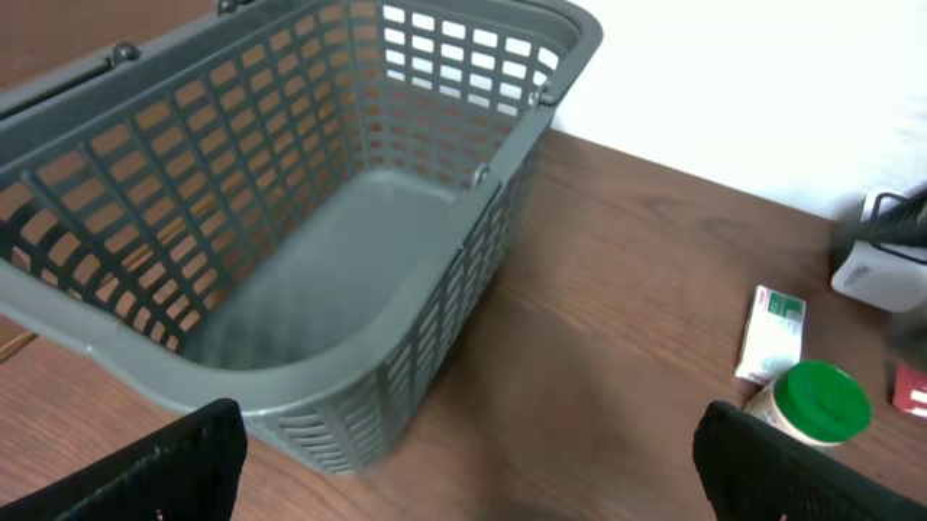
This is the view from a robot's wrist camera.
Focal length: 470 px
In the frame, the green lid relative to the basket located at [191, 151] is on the right.
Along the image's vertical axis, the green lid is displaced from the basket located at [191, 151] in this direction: down.
